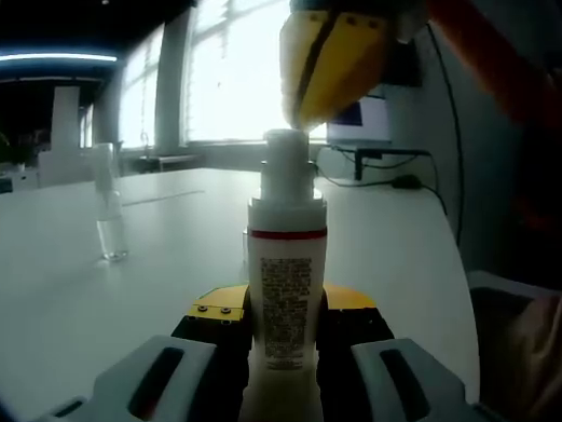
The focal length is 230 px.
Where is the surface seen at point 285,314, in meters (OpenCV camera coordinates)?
(0.002, 0.042, 0.086)

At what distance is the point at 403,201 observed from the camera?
17.65 inches

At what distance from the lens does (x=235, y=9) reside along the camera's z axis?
145.5cm

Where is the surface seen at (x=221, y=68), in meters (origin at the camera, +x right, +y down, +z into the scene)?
(-0.514, -1.223, 1.661)

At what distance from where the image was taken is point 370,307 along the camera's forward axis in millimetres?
83

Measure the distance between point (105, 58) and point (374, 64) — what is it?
14.443ft

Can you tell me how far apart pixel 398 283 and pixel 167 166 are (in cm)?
180.3

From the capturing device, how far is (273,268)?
0.080 metres

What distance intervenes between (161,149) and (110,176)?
2546 millimetres

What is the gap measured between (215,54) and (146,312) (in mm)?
2205

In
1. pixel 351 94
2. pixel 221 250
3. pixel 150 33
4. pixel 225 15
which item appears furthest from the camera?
pixel 150 33

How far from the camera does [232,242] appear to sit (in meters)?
0.265

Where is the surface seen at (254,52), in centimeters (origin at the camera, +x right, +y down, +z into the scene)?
(-20.4, -121.6, 145.5)

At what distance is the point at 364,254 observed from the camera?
0.752 ft

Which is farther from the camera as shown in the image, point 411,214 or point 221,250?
point 411,214

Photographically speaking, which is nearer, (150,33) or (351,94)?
(351,94)

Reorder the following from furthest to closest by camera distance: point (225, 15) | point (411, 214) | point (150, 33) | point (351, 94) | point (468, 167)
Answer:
point (150, 33)
point (225, 15)
point (468, 167)
point (411, 214)
point (351, 94)

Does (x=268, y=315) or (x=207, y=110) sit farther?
(x=207, y=110)

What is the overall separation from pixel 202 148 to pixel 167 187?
1452 millimetres

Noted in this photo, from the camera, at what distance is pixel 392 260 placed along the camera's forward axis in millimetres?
209

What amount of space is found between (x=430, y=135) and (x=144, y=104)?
3.273m

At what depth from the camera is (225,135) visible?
1.769m

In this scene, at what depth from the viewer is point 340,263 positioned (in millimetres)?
211
